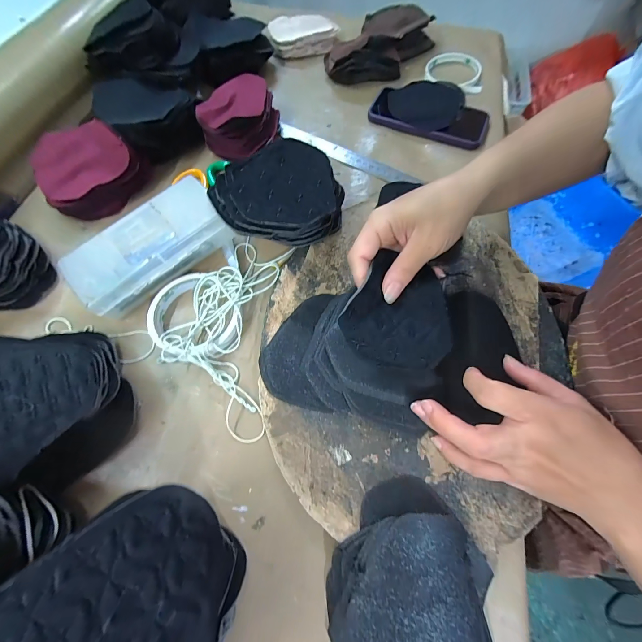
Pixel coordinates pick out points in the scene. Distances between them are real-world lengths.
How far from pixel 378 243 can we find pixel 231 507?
0.820ft

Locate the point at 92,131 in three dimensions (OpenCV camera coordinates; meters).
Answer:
(-0.244, -0.202, 0.312)

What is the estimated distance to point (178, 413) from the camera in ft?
0.89

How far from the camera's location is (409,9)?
491mm

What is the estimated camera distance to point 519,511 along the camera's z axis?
0.23 metres

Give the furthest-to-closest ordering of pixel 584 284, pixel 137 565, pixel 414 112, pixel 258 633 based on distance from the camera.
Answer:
pixel 584 284, pixel 414 112, pixel 258 633, pixel 137 565

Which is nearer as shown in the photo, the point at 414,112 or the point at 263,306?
the point at 263,306

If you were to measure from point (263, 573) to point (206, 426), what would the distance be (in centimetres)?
12.2

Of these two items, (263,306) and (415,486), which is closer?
(415,486)

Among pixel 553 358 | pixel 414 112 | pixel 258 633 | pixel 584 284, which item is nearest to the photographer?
pixel 258 633

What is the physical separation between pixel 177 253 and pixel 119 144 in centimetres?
15.5

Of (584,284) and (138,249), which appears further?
(584,284)

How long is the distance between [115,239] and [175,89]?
0.24 m

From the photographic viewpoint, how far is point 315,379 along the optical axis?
0.26m

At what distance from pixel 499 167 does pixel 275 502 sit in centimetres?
33.4

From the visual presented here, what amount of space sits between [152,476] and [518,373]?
322 mm

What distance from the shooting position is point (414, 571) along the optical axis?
0.20m

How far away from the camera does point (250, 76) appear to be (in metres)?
0.39

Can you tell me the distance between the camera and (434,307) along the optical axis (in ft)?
0.82

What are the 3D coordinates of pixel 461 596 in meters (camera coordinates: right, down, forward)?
(0.097, 0.190, 0.202)

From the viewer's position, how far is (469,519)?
0.743ft

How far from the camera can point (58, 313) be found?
0.993 ft

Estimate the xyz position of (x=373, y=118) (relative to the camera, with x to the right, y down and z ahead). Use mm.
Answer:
(76, -295, 427)
